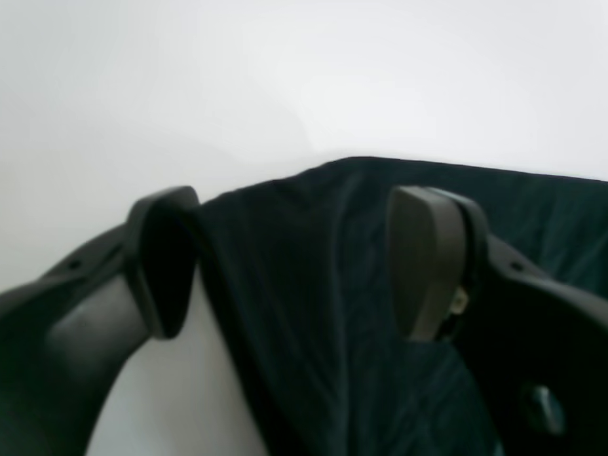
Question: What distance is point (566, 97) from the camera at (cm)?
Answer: Estimated at 19.9 cm.

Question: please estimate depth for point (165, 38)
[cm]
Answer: The depth is 11.2 cm.

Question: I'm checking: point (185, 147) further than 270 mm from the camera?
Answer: no

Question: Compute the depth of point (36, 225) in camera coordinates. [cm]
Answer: Estimated at 9.9 cm.

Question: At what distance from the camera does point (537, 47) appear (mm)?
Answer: About 188 mm from the camera.

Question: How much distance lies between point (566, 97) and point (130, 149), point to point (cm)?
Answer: Around 22.5 cm.

